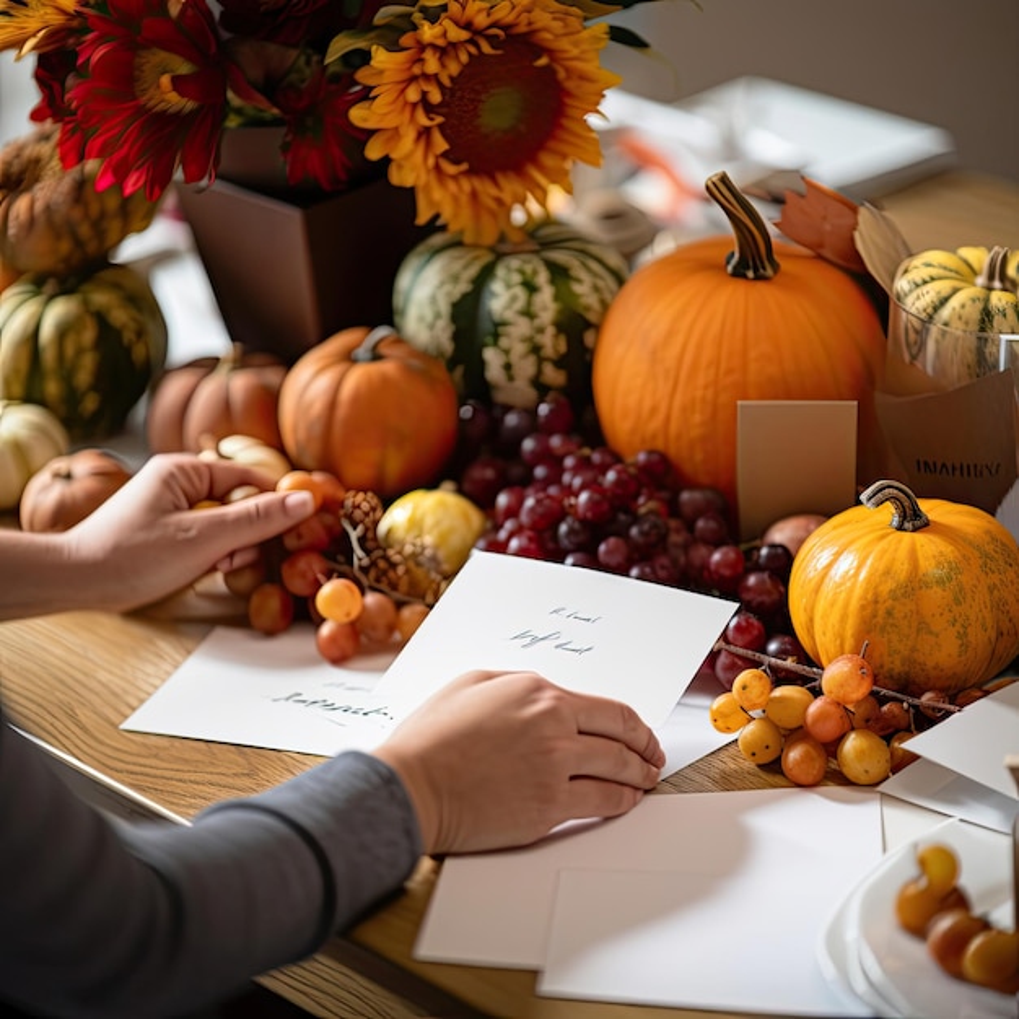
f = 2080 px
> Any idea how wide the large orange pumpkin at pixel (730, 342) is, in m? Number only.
0.19
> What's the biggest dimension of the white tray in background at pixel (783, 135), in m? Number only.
0.35
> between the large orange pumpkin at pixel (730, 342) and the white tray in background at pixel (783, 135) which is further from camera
white tray in background
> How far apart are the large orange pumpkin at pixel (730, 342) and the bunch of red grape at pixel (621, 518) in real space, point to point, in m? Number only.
0.14
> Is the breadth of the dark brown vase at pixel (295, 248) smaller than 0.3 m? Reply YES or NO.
YES.
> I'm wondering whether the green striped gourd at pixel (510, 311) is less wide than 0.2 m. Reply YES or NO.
YES.
